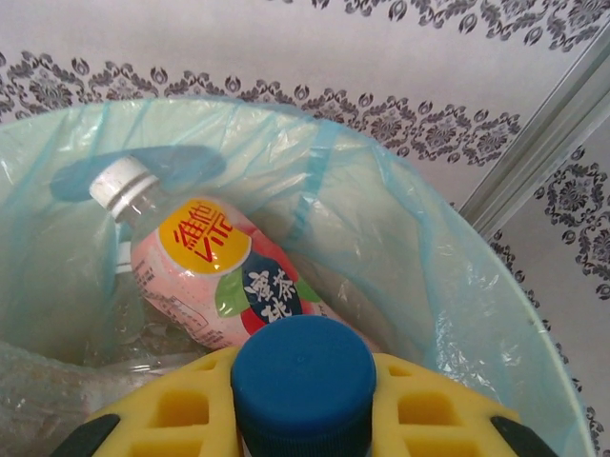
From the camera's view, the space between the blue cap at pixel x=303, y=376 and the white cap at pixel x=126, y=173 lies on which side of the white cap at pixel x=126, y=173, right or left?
Right
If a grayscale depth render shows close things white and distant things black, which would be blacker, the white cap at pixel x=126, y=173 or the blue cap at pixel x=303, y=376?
The white cap
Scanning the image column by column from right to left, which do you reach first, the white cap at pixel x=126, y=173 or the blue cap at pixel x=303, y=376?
The blue cap
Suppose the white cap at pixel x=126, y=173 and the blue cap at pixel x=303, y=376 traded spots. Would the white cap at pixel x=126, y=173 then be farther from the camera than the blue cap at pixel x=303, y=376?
No
